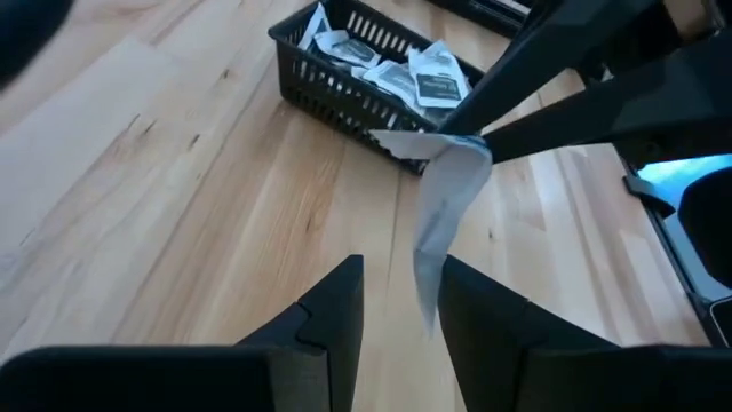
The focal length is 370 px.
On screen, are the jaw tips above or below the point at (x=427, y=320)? In the shot, the jaw tips are above the point at (x=427, y=320).
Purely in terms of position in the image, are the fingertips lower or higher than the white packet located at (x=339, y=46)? In the image, the fingertips appear lower than the white packet located at (x=339, y=46).
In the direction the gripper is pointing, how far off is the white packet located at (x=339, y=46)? Looks like 24.6 centimeters.
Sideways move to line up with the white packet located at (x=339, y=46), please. It's 3.6 centimeters left.
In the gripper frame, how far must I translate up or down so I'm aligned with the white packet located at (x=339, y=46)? Move the gripper 7.9 centimeters up.
